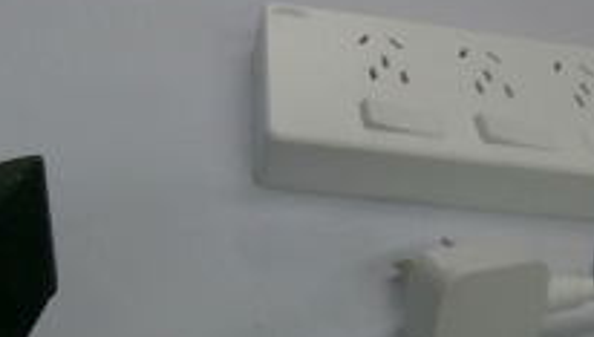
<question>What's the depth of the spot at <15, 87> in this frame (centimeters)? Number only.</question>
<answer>22.8</answer>
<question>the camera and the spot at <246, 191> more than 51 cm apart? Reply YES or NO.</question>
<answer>NO</answer>
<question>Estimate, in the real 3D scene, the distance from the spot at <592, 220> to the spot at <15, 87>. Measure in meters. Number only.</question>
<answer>0.223</answer>
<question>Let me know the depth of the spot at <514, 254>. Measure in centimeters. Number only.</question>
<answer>17.4</answer>
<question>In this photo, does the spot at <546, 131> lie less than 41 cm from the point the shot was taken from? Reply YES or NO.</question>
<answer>YES</answer>
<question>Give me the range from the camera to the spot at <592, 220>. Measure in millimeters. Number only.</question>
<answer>244</answer>
